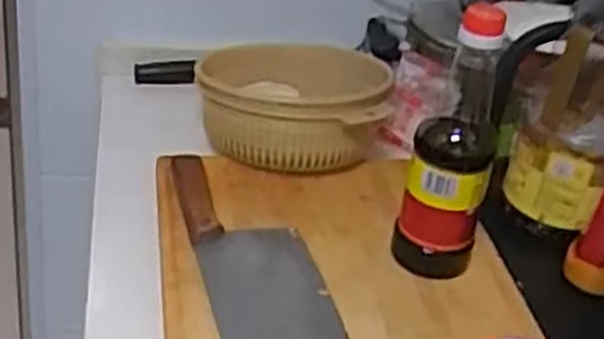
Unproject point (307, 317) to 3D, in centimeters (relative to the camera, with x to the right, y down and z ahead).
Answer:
(0.3, 12.2, 73.2)

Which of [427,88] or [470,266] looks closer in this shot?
[470,266]

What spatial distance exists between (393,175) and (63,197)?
479mm

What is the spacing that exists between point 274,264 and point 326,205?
124 millimetres

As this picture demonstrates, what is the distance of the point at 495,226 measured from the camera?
885mm

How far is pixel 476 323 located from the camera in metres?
0.752

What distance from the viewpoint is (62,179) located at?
3.839ft

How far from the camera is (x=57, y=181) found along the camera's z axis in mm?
1174

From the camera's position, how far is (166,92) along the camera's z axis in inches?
41.52

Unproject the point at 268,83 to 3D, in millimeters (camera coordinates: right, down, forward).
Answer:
(-37, -93, 956)

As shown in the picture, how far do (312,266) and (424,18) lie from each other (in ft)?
1.227

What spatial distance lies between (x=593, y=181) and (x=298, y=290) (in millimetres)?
277

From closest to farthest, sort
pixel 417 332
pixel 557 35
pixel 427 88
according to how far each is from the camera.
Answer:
pixel 417 332, pixel 557 35, pixel 427 88

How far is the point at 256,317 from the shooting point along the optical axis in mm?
722

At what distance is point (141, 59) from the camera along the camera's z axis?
1.075m

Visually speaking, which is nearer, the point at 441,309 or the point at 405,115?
the point at 441,309

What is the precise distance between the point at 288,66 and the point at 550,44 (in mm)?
278

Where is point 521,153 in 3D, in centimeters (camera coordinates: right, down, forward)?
(19.7, -1.5, 84.2)

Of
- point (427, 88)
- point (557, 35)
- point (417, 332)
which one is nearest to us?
point (417, 332)

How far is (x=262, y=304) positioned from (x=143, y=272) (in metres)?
0.111

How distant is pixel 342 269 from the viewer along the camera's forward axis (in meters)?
0.817

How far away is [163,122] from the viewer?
3.173ft

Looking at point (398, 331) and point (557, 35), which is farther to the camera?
point (557, 35)
